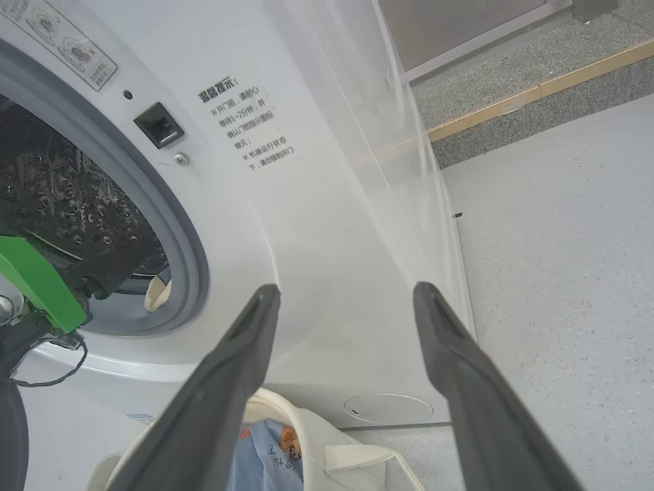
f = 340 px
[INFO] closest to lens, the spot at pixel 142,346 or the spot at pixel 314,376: spot at pixel 314,376
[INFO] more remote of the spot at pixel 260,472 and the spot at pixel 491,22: spot at pixel 491,22
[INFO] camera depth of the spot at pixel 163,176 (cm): 23.9
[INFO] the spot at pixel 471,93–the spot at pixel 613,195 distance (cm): 42.8
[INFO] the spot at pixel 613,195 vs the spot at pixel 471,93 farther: spot at pixel 471,93
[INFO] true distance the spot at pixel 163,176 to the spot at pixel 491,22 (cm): 105.6
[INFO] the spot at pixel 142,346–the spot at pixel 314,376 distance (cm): 23.3
